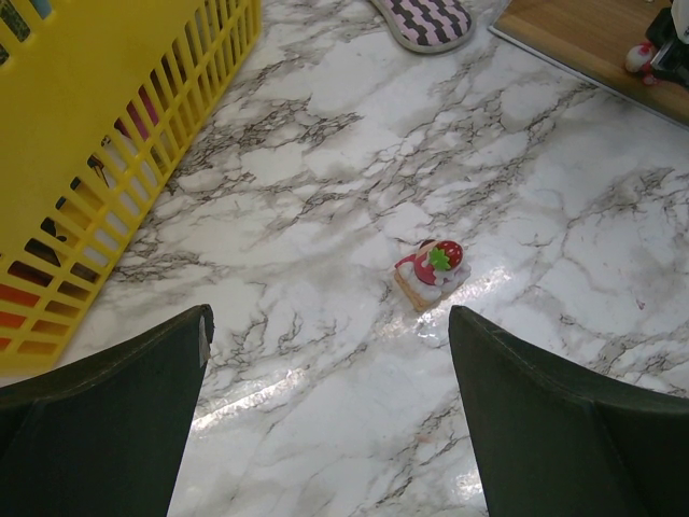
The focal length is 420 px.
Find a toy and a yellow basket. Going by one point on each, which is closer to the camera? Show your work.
Toy: pixel (434, 271), depth ≈ 30.5 cm
Yellow basket: pixel (144, 69), depth ≈ 27.6 cm
Compare the depths: 27.6 < 30.5
Answer: yellow basket
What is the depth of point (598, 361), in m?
0.339
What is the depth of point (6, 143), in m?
0.200
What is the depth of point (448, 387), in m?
0.327
